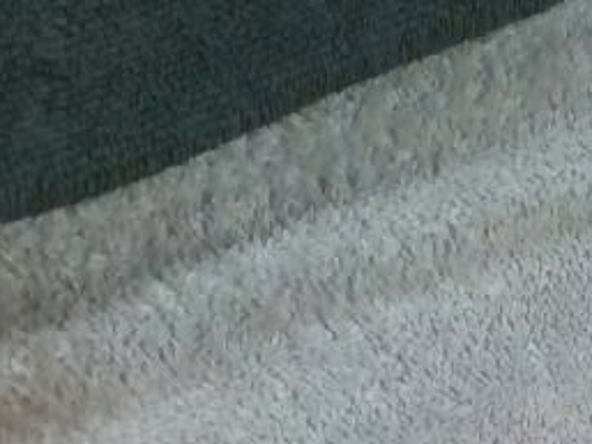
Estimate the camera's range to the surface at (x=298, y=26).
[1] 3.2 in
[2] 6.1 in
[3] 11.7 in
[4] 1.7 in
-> 3
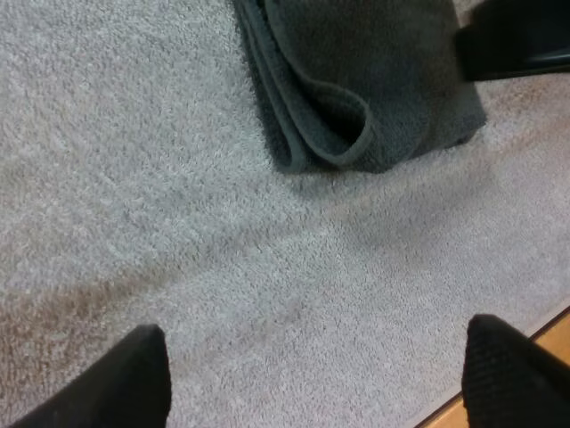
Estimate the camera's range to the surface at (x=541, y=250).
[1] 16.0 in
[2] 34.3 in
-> 1
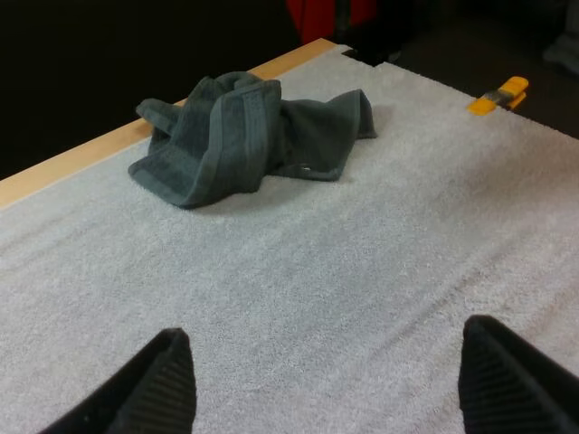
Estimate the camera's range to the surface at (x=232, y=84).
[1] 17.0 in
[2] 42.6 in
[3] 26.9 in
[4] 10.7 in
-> 3
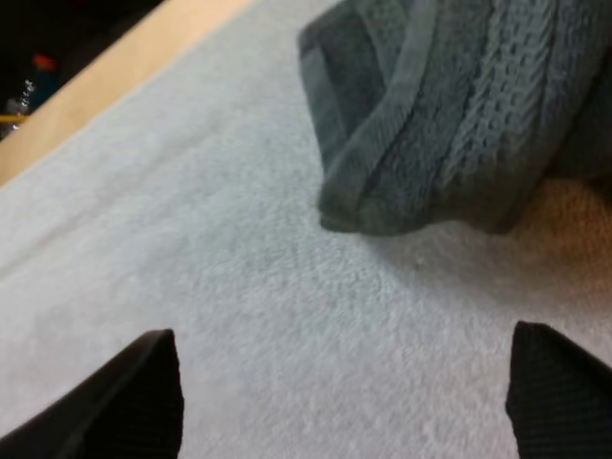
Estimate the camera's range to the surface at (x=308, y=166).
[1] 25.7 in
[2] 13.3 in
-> 2
